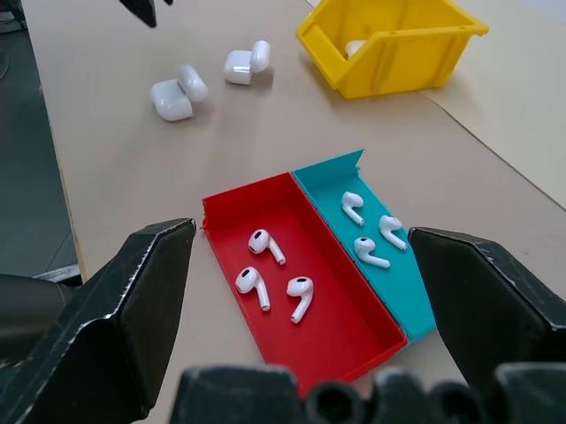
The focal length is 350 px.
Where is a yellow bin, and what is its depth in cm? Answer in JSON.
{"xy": [413, 39], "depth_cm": 34.6}
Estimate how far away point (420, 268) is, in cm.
9.7
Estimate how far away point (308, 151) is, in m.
0.332
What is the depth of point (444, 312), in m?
0.083
